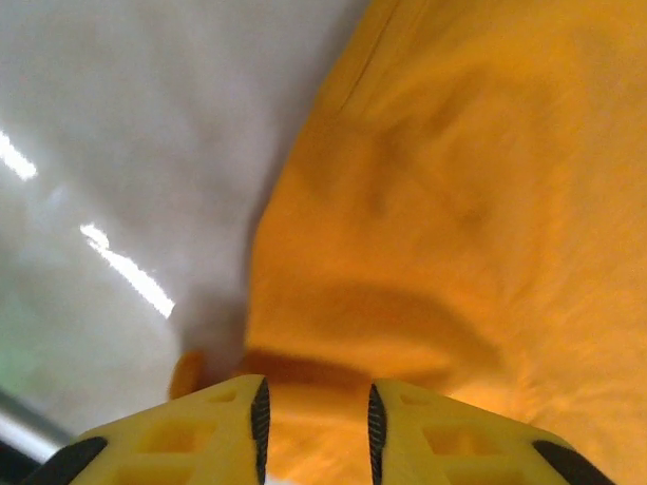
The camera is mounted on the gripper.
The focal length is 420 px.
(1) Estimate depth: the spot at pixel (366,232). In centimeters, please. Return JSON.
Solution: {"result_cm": 14}
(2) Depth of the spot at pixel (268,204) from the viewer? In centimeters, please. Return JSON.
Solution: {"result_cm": 13}
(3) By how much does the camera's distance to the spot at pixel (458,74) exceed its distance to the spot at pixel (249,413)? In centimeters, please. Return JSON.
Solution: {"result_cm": 6}
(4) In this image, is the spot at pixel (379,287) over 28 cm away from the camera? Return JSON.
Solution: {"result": false}
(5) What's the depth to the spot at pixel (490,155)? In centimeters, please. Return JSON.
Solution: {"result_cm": 15}
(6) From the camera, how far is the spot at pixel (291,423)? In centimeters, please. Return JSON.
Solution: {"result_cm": 16}
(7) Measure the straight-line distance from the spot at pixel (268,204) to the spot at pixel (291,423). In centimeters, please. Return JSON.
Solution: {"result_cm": 8}
